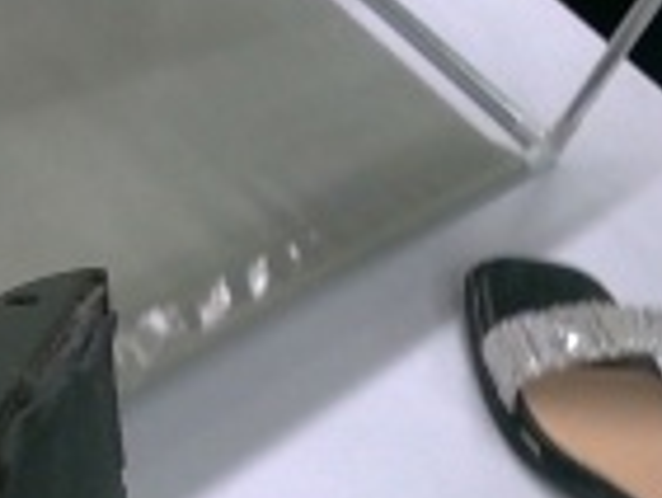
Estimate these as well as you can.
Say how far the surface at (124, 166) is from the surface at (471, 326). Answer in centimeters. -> About 15.5 centimeters
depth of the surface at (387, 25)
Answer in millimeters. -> About 560 millimeters
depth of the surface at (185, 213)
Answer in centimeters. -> About 41.3 centimeters
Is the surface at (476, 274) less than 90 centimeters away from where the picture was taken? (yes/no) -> Yes
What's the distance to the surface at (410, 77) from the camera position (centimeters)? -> About 53.5 centimeters
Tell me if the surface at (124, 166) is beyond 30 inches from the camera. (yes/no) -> No
